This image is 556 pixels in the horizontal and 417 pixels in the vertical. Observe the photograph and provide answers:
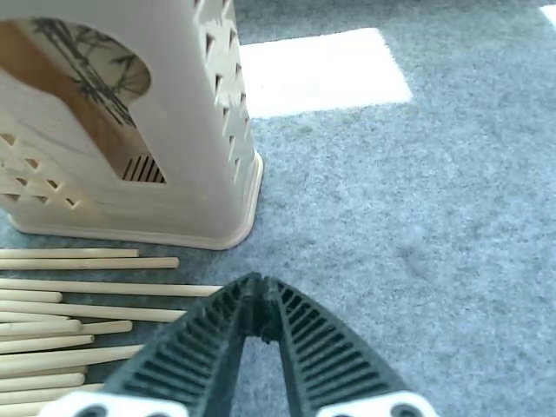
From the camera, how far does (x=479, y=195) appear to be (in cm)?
22.7

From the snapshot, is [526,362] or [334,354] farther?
[526,362]

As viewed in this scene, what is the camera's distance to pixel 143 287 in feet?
0.66

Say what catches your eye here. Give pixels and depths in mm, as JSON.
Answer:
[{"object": "paper cup", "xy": [78, 87], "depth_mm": 130}, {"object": "basket", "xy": [221, 147], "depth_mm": 159}]

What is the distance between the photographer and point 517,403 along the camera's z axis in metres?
0.17

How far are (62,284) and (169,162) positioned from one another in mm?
103

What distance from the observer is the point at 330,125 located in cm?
26.0

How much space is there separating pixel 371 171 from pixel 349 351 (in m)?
0.16

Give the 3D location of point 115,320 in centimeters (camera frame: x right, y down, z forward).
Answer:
(-8.6, 5.5, 19.6)

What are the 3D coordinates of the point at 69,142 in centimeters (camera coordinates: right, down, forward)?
(-8.3, -2.5, 14.9)

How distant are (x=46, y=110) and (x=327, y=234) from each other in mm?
141

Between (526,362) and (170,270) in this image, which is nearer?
(526,362)

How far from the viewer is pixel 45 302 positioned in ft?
0.65

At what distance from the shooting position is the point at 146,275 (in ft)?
0.68

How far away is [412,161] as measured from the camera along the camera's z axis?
0.24m

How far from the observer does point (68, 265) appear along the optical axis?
20.8cm

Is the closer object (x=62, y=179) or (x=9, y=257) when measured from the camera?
(x=62, y=179)

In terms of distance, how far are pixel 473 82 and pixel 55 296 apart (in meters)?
0.29
